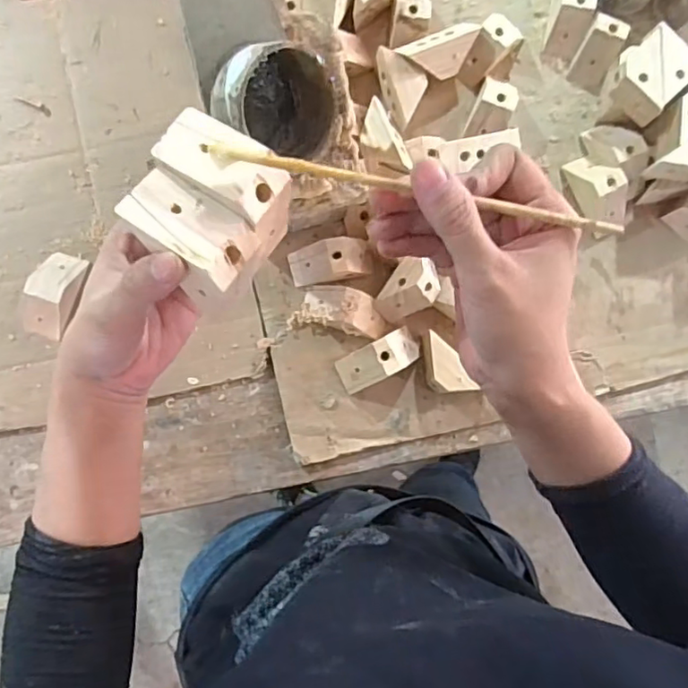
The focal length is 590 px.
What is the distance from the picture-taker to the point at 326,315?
57.4 cm

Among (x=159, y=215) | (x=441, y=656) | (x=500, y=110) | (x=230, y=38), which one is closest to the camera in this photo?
(x=441, y=656)

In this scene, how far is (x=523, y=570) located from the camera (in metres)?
0.503

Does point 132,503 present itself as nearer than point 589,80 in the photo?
Yes

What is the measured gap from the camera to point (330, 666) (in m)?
0.229

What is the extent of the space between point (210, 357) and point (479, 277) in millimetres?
367

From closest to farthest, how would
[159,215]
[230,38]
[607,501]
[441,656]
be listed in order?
[441,656] → [159,215] → [607,501] → [230,38]

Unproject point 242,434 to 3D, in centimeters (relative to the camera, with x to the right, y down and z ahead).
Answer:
(-10.3, 9.2, 57.9)

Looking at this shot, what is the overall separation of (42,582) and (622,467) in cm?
33.9

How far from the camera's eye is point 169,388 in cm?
57.1

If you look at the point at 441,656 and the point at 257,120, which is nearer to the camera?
the point at 441,656

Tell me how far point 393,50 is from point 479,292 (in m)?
0.425

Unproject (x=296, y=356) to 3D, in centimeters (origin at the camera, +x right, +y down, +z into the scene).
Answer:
(-5.0, 1.3, 58.9)

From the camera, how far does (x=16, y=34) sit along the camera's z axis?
0.597 m

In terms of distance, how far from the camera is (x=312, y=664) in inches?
9.02

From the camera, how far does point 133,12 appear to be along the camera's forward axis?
611 millimetres

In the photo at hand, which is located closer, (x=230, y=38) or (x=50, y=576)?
(x=50, y=576)

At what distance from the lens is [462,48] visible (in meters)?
0.618

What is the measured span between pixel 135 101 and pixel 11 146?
13.3 centimetres

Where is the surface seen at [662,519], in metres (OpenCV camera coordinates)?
(0.171, 0.095, 0.325)

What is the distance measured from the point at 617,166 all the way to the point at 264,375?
418 mm

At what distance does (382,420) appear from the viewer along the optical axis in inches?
23.29

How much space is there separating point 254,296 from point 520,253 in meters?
0.352
